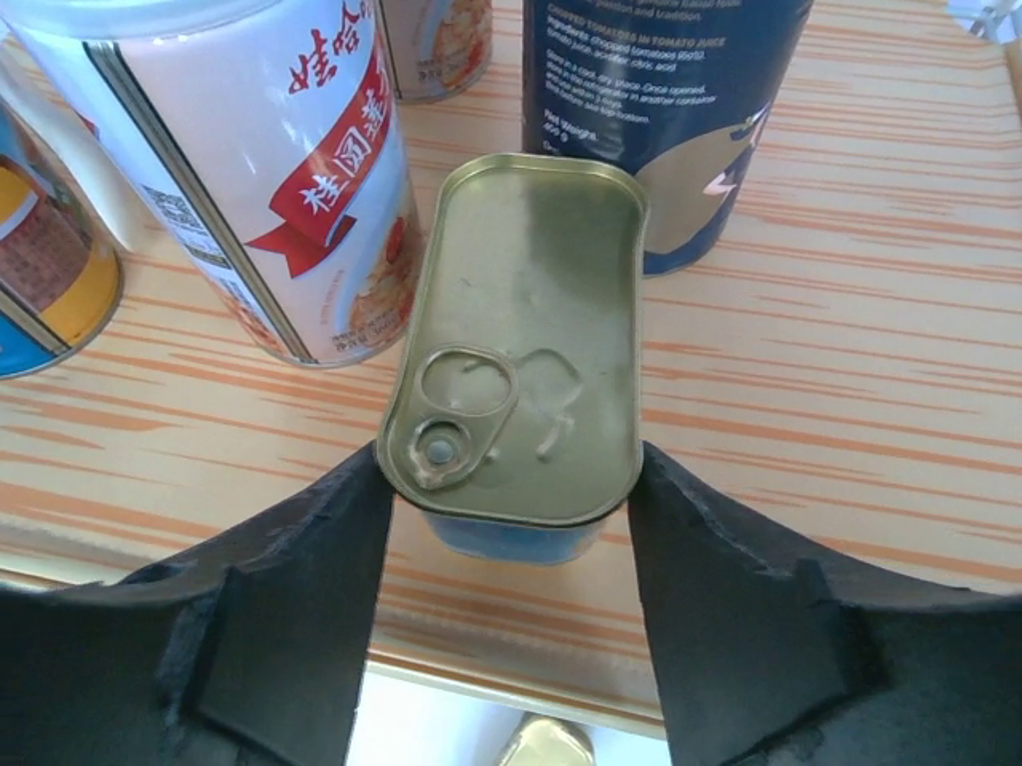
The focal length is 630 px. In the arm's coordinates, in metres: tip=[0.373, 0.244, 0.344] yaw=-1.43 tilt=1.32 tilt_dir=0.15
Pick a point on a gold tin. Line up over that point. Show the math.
Gold tin: at (508, 431)
Where the gripper would land: (508, 453)
Offset right in the image ≈ 0.001 m
Offset up in the image ≈ -0.005 m (as if seen from straight overhead; perspective puts the point's pixel above the landing spot)
Image right, in the arm's axes = (cos(yaw), sin(yaw)) = (cos(-1.43), sin(-1.43)) = (0.140, -0.990)
Image up, in the arm's axes = (-sin(yaw), cos(yaw)) = (0.990, 0.140)
Move = offset right × image right + offset up × image up = 0.001 × (0.140, -0.990) + (-0.005) × (0.990, 0.140) = (-0.005, -0.002) m
Goal = tip + move = (0.373, 0.244) + (-0.005, -0.002) = (0.368, 0.242) m
Distance to move = √((-0.005)² + (-0.002)²) = 0.005 m
Lined up before moving (within 0.02 m)? 0.005 < 0.02, so yes
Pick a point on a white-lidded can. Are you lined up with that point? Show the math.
White-lidded can: at (246, 115)
Where the gripper would land: (508, 453)
Offset right in the image ≈ -0.045 m
Offset up in the image ≈ 0.045 m
Image right, in the arm's axes = (cos(yaw), sin(yaw)) = (cos(-1.43), sin(-1.43)) = (0.140, -0.990)
Image up, in the arm's axes = (-sin(yaw), cos(yaw)) = (0.990, 0.140)
Move = offset right × image right + offset up × image up = -0.045 × (0.140, -0.990) + 0.045 × (0.990, 0.140) = (0.038, 0.051) m
Goal = tip + move = (0.373, 0.244) + (0.038, 0.051) = (0.411, 0.295) m
Distance to move = √(0.038² + 0.051²) = 0.064 m
Lined up (within 0.02 m)? 0.064 ≥ 0.02, so no
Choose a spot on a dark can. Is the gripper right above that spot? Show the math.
Dark can: at (658, 88)
Where the gripper would land: (508, 453)
Offset right in the image ≈ 0.037 m
Offset up in the image ≈ 0.076 m
Image right, in the arm's axes = (cos(yaw), sin(yaw)) = (cos(-1.43), sin(-1.43)) = (0.140, -0.990)
Image up, in the arm's axes = (-sin(yaw), cos(yaw)) = (0.990, 0.140)
Move = offset right × image right + offset up × image up = 0.037 × (0.140, -0.990) + 0.076 × (0.990, 0.140) = (0.080, -0.026) m
Goal = tip + move = (0.373, 0.244) + (0.080, -0.026) = (0.453, 0.218) m
Distance to move = √(0.080² + (-0.026)²) = 0.084 m
Lined up (within 0.02 m)? 0.084 ≥ 0.02, so no
